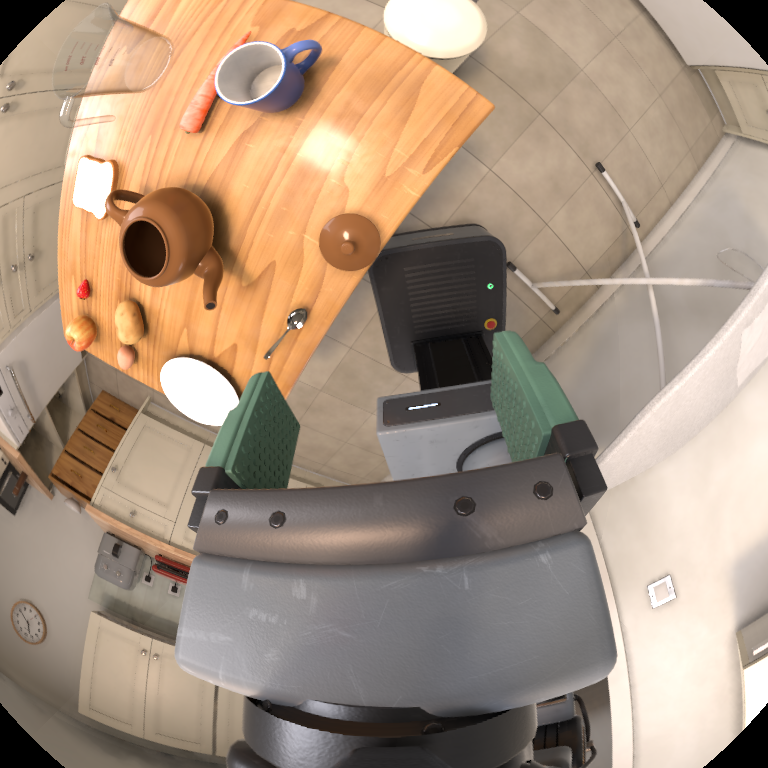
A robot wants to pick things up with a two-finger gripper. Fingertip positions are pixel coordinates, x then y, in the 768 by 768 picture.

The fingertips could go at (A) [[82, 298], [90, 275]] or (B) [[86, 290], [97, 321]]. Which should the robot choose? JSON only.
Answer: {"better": "A", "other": "finger_hits_object"}

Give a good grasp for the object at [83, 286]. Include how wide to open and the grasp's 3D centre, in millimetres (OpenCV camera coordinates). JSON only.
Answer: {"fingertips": [[80, 271], [91, 304]], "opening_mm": 77, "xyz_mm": [-610, -196, 377]}

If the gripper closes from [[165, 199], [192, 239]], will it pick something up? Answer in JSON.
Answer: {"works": false, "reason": "too_narrow"}

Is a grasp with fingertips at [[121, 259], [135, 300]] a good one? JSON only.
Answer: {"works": false, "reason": "misses"}

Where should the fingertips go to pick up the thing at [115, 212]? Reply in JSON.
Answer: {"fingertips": [[163, 251], [187, 293]]}

